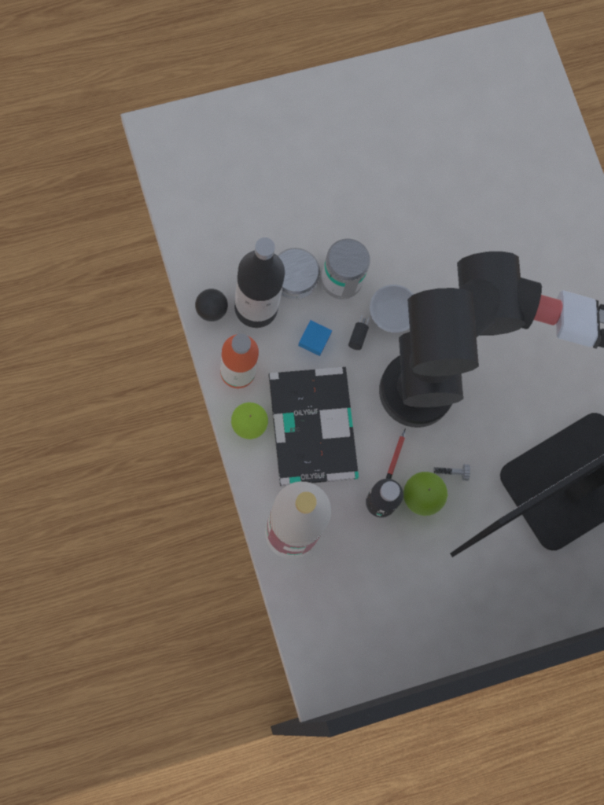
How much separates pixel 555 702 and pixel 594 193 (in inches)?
45.65

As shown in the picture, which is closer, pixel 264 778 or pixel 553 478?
pixel 553 478

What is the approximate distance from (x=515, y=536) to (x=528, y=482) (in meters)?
0.095

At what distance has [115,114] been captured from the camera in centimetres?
320.7

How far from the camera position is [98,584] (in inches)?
115.80

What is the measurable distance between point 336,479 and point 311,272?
36.1 centimetres

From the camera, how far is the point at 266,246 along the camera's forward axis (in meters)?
2.048

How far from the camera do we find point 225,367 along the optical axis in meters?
2.210

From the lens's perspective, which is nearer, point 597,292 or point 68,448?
point 597,292

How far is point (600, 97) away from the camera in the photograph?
3318mm

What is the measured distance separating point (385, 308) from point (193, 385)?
82.2 centimetres

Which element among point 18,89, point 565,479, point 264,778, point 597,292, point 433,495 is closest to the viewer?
point 565,479

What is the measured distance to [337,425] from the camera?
2.286 metres

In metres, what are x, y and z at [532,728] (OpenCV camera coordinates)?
(0.502, 0.712, 2.940)

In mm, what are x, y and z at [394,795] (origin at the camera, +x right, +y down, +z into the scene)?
(198, 841, 2884)

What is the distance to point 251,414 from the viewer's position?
223.4 centimetres

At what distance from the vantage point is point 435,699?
1689 mm
